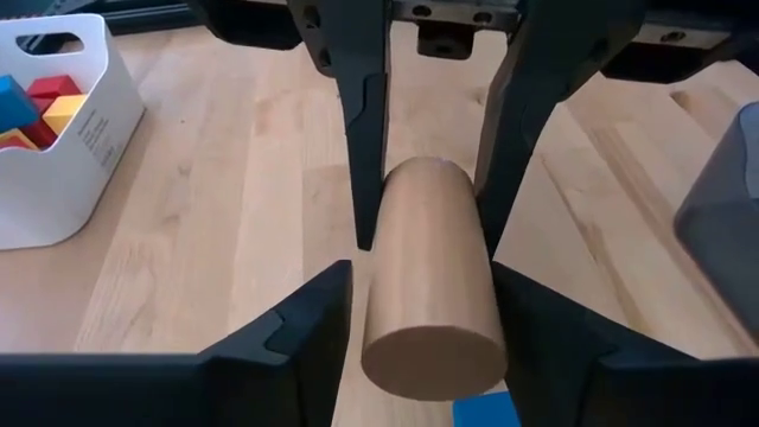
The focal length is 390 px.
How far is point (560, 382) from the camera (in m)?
0.068
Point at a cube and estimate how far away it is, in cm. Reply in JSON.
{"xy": [59, 114], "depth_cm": 32.1}
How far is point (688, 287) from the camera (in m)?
0.229
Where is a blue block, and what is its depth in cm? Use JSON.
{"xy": [19, 114], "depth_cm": 30.4}
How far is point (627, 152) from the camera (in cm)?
30.2
